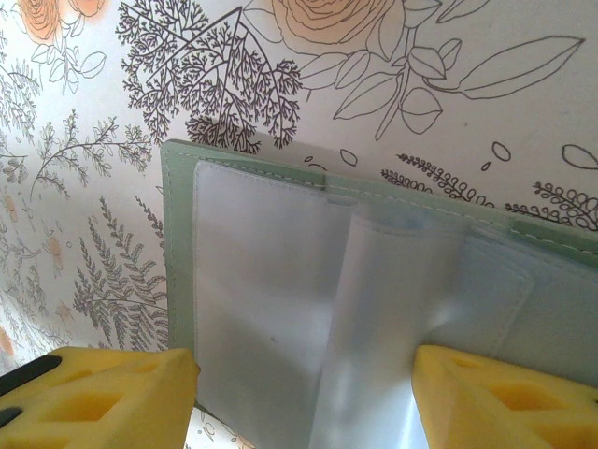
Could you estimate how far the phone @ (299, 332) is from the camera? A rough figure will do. No phone in view.
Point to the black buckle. Not found.
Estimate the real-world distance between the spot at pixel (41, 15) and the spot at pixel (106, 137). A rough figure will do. Approx. 0.06 metres.
